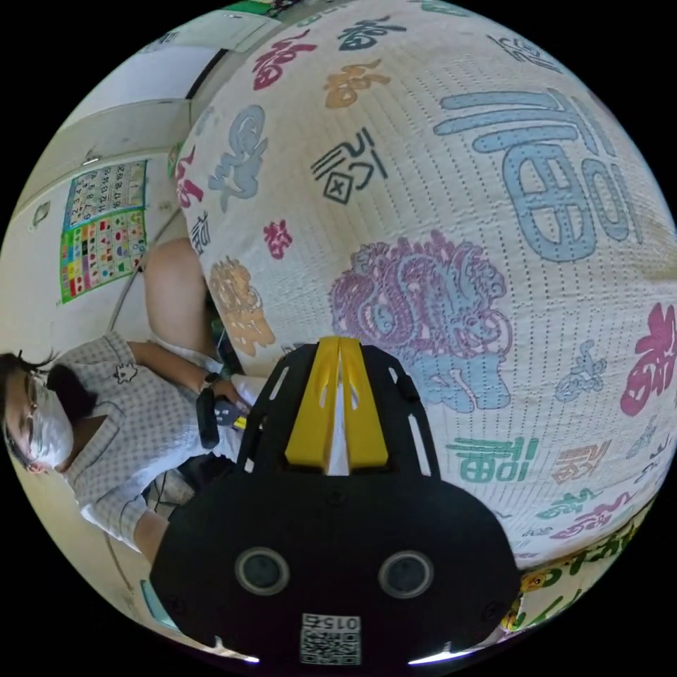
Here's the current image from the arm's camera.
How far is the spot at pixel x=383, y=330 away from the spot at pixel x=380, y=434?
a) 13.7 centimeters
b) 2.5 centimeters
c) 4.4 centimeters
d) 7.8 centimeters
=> a
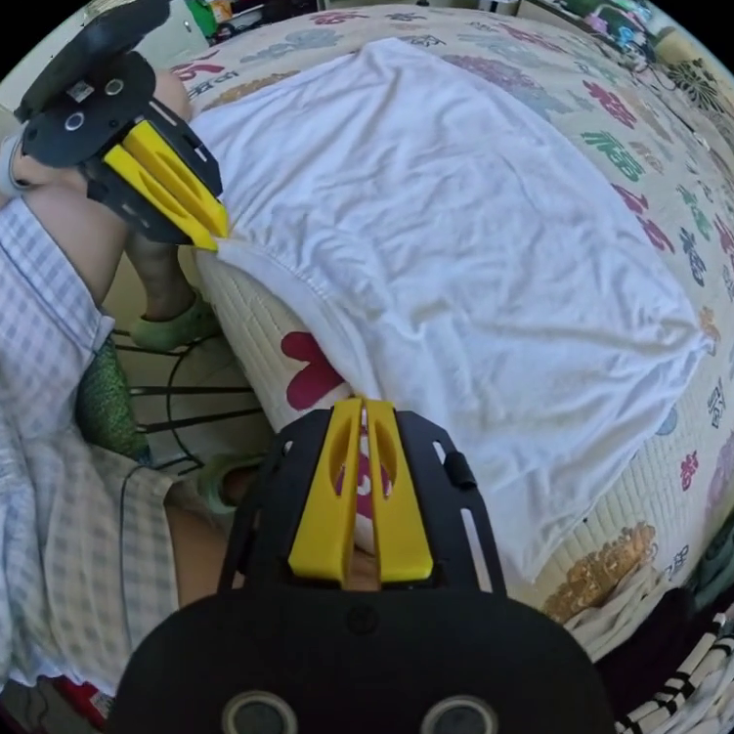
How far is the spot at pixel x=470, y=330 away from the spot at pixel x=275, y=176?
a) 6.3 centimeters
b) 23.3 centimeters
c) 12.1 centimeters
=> b
